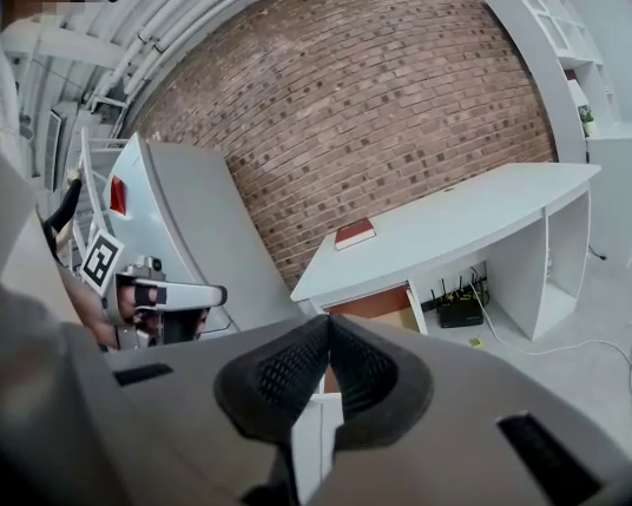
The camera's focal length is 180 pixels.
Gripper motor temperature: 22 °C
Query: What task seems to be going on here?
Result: Someone using a hand-held gripper indoors
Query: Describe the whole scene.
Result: A wide-angle view from a gripper shows a room with a brick wall, pale furniture and white pipes overhead. A white desk with open shelves stands against the wall, with a flat red and white item on top. On the left, a person's hand is by another gripper device that has a black and white square marker.
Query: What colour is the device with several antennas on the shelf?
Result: Black
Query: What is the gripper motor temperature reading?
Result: The gripper motor temperature is 22 °C.
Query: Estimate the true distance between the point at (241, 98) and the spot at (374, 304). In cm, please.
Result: Approx. 135.9 centimeters.
